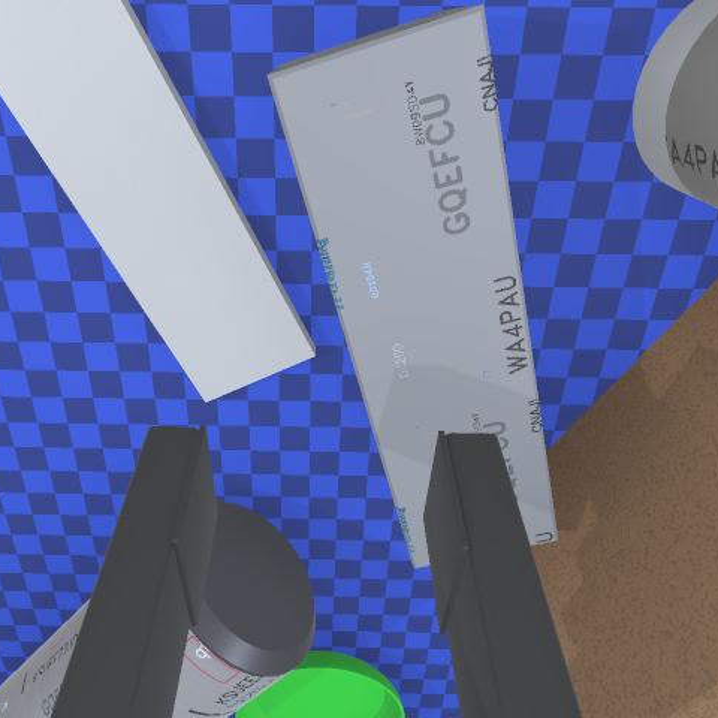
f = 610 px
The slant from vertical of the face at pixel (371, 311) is 90 deg.
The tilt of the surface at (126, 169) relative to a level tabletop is 0 deg.
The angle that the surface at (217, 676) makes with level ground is 0 deg.
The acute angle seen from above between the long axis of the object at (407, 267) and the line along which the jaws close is 73 deg.
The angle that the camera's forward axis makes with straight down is 28 deg.
